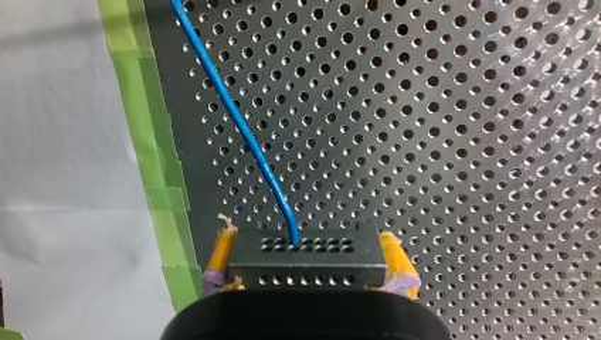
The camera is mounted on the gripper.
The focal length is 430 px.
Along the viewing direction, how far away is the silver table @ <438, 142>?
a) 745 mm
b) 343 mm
b
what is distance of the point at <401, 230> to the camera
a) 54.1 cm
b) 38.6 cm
b
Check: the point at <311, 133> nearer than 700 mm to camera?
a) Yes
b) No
a
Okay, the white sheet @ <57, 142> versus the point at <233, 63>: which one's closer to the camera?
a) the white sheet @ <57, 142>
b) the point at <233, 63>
b
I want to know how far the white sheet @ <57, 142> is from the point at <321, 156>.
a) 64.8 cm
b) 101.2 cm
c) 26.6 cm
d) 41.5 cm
c
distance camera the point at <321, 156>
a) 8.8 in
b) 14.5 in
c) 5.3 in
b
